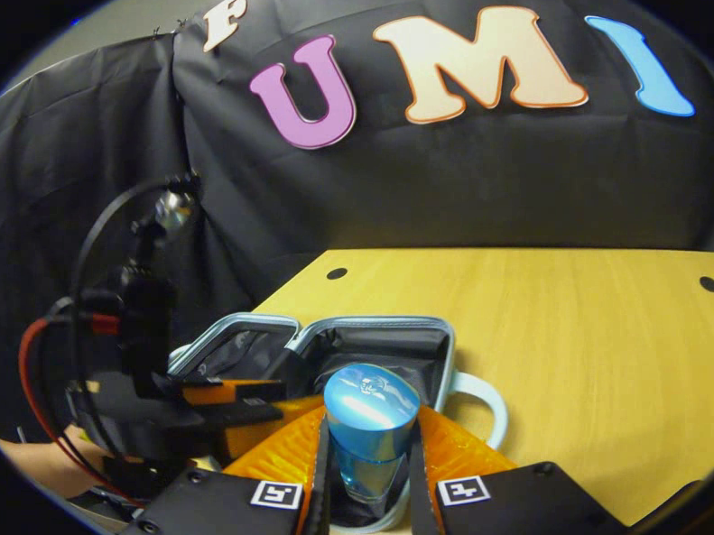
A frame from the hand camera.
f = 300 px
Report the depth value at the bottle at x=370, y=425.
About 0.092 metres from the camera.

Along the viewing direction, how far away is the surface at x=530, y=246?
About 0.601 metres.

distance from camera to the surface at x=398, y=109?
Estimated at 0.535 metres.

